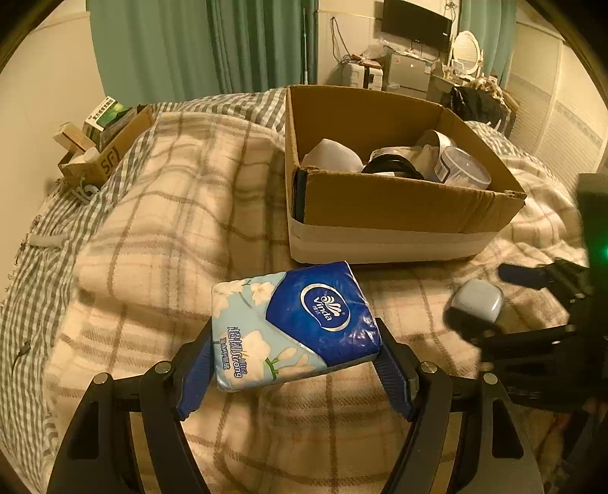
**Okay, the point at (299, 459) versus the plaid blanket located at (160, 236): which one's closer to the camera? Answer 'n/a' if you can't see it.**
the point at (299, 459)

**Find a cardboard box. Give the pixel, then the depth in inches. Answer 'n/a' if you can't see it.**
(399, 213), 5.5 inches

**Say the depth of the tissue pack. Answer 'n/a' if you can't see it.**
approximately 3.8 inches

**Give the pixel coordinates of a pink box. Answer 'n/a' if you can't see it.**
n/a

